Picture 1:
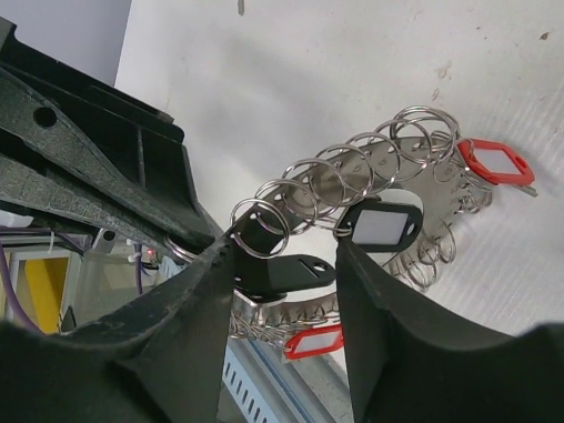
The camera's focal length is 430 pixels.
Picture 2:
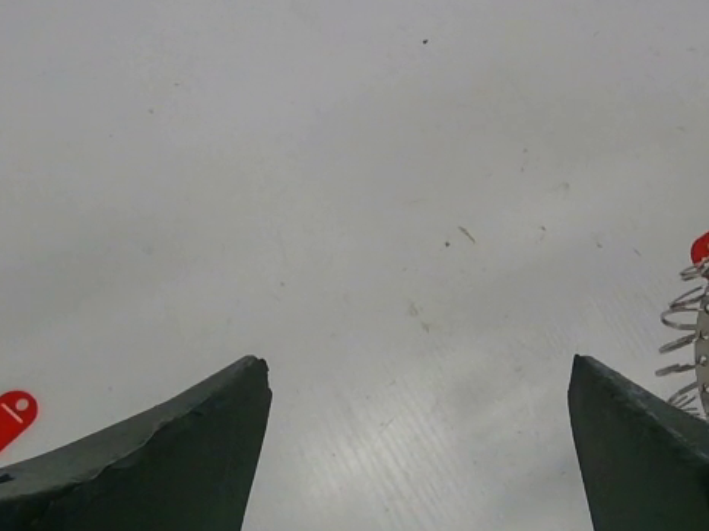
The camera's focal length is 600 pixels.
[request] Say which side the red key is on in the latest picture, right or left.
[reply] Left
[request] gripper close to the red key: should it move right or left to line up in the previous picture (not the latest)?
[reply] Right
